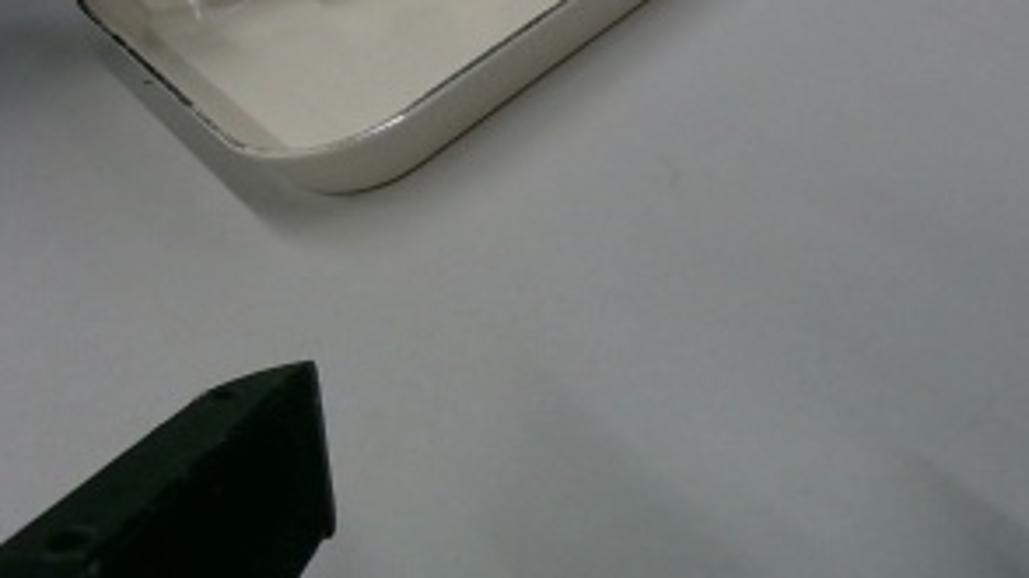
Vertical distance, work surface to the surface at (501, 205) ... 0.000 m
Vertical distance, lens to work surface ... 0.114 m
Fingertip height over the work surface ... 0.018 m
